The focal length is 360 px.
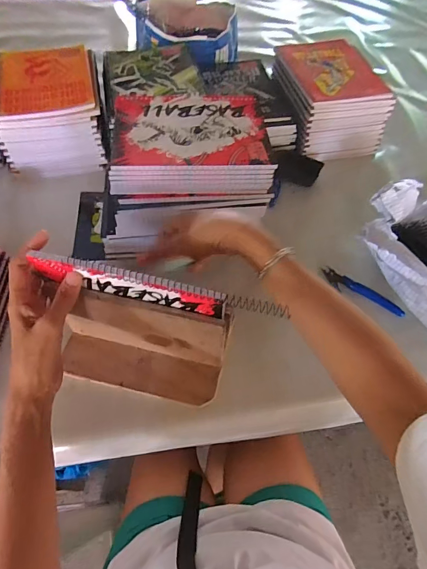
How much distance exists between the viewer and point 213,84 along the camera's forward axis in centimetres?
65.4

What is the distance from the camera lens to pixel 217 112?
486mm

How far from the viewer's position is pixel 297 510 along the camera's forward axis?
501 millimetres

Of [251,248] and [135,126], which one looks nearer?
[251,248]

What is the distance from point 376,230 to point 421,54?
686 mm

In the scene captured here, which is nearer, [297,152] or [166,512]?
[166,512]

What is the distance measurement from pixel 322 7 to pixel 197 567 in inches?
50.55

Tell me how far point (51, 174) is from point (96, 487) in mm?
886

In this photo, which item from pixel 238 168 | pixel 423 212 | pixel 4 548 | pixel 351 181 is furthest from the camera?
pixel 351 181

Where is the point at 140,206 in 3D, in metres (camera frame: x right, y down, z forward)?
(-0.091, -0.098, 0.453)

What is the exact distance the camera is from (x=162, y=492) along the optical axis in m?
0.565

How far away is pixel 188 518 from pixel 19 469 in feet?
0.883

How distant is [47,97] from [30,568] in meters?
0.591

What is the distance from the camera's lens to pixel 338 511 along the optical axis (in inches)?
42.81

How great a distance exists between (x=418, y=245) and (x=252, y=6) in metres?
0.869

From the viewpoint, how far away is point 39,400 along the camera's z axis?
32.9 cm

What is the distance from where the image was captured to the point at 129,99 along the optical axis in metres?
0.489

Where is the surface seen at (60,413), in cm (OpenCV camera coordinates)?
(-17.8, 15.0, 42.2)

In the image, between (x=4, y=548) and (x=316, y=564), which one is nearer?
(x=4, y=548)

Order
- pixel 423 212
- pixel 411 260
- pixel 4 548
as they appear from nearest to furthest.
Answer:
pixel 4 548 < pixel 411 260 < pixel 423 212

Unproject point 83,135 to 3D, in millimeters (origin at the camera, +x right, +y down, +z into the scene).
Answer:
(-207, -236, 574)

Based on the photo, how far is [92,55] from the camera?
628mm

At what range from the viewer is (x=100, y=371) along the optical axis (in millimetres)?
443
